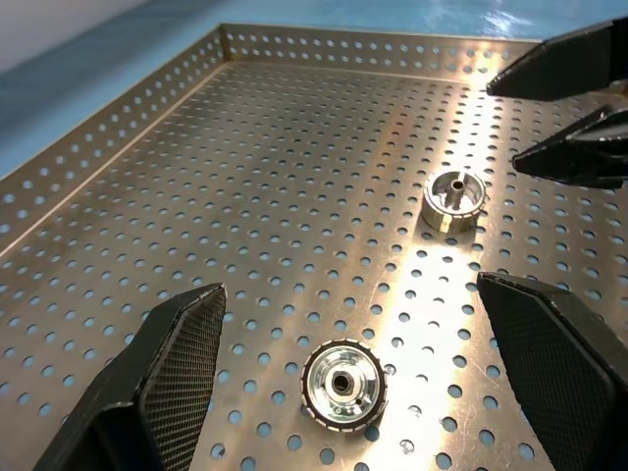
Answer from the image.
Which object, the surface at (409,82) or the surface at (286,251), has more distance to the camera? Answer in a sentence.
Of the pair the surface at (409,82) and the surface at (286,251), the one farther out is the surface at (409,82).

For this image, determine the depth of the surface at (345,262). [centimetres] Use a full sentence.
The distance between the camera and the surface at (345,262) comes out to 24.2cm.

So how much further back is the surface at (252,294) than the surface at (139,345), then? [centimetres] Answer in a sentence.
The offset in depth of the surface at (252,294) relative to the surface at (139,345) is 16.0cm.

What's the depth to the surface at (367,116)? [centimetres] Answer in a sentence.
Along the camera's viewing axis, the surface at (367,116) is 35.4cm out.

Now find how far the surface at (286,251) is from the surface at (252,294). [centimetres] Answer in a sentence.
Between the surface at (252,294) and the surface at (286,251), the distance is 3.8cm.

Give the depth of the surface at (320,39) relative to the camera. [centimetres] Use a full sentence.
The distance between the camera and the surface at (320,39) comes out to 41.4cm.

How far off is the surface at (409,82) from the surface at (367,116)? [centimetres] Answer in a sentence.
The vector from the surface at (367,116) to the surface at (409,82) has a length of 7.3cm.

